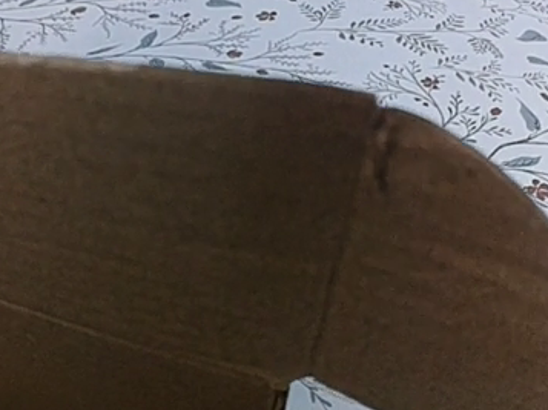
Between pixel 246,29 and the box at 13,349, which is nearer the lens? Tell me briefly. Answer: The box at 13,349, it seems.
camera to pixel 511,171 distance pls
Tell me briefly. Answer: It's about 0.281 m away.
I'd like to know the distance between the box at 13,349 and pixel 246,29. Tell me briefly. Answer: Somewhere around 0.323 m.
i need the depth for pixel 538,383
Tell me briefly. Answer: Roughly 0.066 m.
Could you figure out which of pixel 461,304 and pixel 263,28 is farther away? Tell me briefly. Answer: Pixel 263,28 lies farther out.
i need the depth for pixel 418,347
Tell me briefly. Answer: Maybe 0.071 m.
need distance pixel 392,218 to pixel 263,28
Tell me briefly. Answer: Somewhere around 0.352 m.
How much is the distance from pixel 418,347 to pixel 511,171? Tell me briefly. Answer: Roughly 0.243 m.
